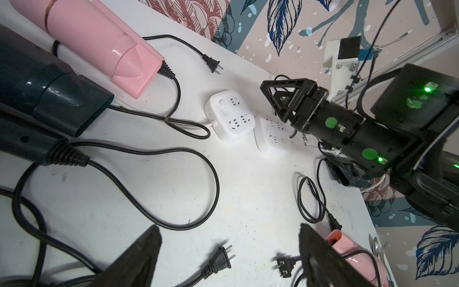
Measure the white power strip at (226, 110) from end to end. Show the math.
Physical size: about 9.6 cm
Opposite edges: (216, 93), (241, 136)
Apparent size = sqrt((241 - 216)^2 + (136 - 93)^2) = 50 px
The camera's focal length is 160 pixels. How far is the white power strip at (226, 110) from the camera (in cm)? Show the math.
Distance = focal length * physical size / apparent size = 160 * 9.6 / 50 = 30.7 cm
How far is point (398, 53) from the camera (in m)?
0.586
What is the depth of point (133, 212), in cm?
20.6
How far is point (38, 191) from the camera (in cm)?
16.8
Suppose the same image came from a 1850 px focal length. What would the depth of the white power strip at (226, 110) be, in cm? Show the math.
Distance = focal length * physical size / apparent size = 1850 * 9.6 / 50 = 355.2 cm
